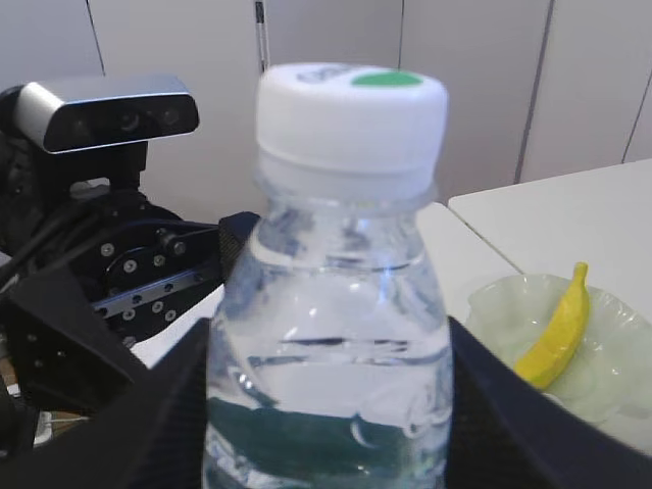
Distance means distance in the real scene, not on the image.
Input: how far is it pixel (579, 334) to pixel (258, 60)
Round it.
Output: About 100 centimetres, straight-line.
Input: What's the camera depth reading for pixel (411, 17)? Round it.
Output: Roughly 135 centimetres from the viewpoint.
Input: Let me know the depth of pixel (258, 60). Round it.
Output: 127 centimetres or so.
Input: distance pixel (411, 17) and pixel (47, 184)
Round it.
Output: 132 centimetres or so.
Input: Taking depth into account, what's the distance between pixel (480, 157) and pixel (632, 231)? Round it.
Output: About 84 centimetres.
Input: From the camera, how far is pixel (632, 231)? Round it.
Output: Roughly 84 centimetres from the viewpoint.
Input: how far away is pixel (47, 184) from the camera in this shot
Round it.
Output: 23 centimetres, roughly.
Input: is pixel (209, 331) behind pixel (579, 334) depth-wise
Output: No
